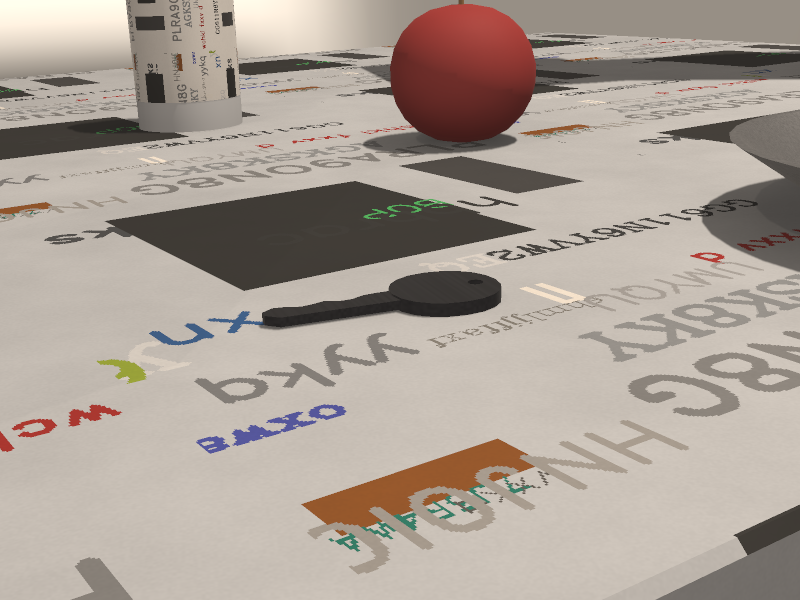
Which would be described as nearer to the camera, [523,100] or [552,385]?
[552,385]

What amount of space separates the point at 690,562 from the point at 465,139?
35.2 cm

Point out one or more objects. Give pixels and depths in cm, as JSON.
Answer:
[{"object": "key", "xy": [403, 298], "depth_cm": 25.8}]

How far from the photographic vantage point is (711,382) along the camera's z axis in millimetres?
210

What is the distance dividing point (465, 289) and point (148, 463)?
0.103 meters

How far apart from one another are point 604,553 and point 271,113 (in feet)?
1.630

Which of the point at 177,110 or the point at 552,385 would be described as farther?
the point at 177,110

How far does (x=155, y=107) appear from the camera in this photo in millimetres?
557

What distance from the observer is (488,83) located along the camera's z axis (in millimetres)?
461

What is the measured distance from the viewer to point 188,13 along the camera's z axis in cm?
54.1

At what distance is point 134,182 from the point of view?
1.410 ft

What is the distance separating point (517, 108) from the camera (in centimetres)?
47.7

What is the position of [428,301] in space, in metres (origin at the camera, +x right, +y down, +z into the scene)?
(0.007, 0.000, 0.255)

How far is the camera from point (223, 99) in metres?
0.563

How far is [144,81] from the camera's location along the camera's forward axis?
1.826 feet

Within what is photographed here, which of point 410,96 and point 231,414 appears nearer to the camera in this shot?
point 231,414

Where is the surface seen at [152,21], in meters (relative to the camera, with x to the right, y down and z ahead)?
(-0.124, -0.139, 0.543)

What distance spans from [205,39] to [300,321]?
1.103 ft
